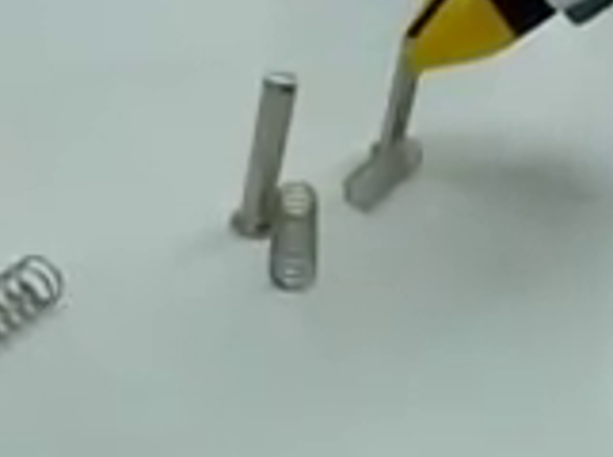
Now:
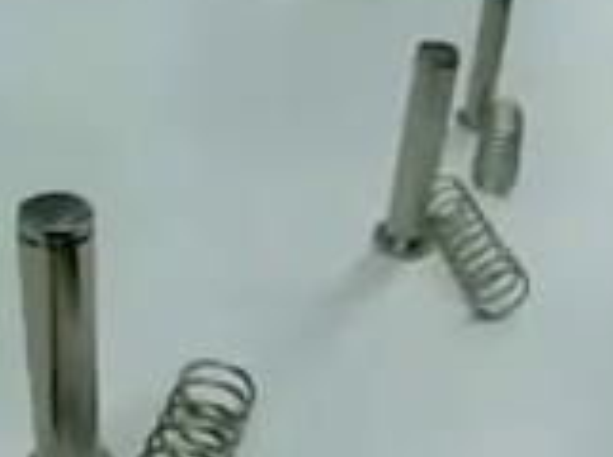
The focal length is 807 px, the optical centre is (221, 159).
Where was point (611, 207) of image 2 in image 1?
[465, 237]
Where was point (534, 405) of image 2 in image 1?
[279, 351]
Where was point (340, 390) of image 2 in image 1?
[139, 306]
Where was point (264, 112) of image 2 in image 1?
[211, 119]
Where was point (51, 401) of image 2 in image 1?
out of view
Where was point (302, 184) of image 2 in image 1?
[205, 174]
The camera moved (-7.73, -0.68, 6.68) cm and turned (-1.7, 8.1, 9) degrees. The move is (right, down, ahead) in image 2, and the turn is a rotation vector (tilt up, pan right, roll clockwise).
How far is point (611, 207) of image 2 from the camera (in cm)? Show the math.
Same point in image 1: (465, 237)
Lens distortion: too large to triangulate
Depth by eye: about 25.0 cm
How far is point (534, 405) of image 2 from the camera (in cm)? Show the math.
Same point in image 1: (279, 351)
Lens distortion: too large to triangulate
Depth by eye: about 16.4 cm
